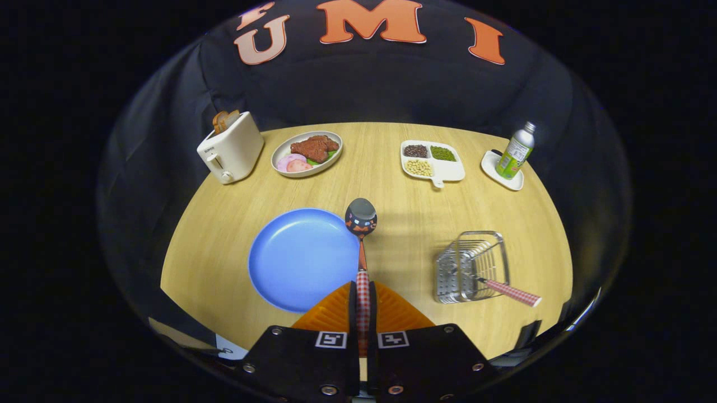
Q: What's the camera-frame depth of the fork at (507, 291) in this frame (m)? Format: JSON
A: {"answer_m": 0.139}
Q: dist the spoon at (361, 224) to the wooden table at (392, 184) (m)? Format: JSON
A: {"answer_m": 0.232}
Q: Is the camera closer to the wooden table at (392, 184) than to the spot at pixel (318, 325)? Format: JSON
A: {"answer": false}
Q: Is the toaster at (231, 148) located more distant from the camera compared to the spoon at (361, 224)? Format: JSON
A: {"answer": true}
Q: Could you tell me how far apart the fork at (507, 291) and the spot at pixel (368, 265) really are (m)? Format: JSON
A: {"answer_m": 0.215}
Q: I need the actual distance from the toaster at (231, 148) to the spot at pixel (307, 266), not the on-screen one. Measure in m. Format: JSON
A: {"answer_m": 0.382}
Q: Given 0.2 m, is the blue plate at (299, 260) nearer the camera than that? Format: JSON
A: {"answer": false}
